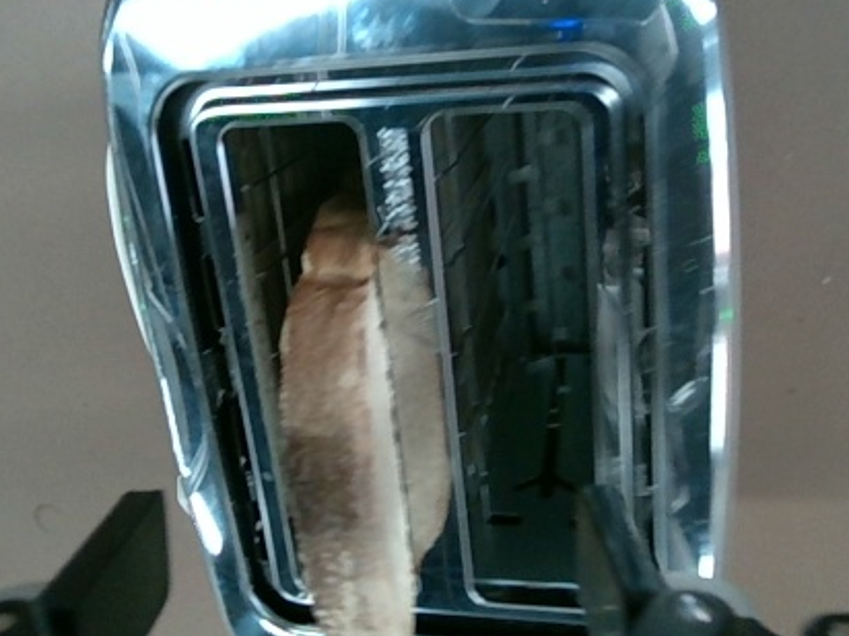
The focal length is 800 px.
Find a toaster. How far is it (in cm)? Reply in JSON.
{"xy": [462, 40], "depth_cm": 17.3}
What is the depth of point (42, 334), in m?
0.45
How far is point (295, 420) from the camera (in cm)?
16.5
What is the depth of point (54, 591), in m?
0.12
